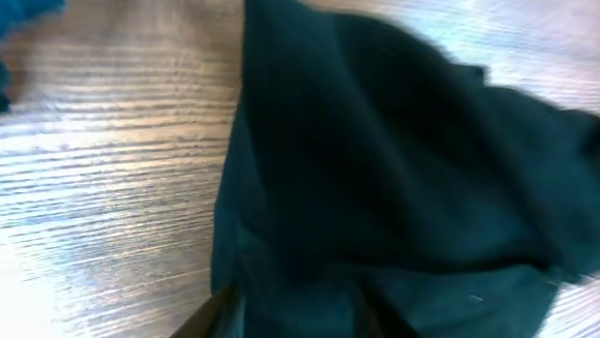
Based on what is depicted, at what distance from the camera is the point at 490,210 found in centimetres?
20.5

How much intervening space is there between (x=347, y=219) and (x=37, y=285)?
0.412 ft

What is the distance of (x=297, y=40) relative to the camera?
132 millimetres

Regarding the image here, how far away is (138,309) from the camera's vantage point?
13.3 centimetres

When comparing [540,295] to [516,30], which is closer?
[516,30]

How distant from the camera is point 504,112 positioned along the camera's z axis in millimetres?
192

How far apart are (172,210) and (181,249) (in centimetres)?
1.8

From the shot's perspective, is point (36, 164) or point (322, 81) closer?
point (36, 164)

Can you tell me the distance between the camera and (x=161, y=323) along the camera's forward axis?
0.457ft

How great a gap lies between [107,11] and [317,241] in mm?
120

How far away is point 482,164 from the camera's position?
19.2 cm

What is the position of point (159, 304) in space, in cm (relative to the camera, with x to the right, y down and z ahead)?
(-5.8, 5.6, 13.7)

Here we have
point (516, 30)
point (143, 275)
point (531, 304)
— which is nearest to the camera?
point (143, 275)

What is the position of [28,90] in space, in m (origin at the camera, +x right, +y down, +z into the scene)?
(-0.082, -0.024, 0.100)

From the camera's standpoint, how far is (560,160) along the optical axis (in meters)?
0.222

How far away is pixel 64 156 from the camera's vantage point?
109 millimetres

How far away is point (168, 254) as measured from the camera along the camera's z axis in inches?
5.24

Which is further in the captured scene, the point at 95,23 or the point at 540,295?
the point at 540,295

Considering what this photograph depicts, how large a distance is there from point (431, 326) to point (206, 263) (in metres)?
0.162

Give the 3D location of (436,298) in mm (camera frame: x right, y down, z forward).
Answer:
(86, 82, 209)

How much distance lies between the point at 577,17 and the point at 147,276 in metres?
0.292

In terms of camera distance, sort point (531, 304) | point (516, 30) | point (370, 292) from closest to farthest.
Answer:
point (370, 292) < point (516, 30) < point (531, 304)

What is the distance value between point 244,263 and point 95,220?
6.1 cm
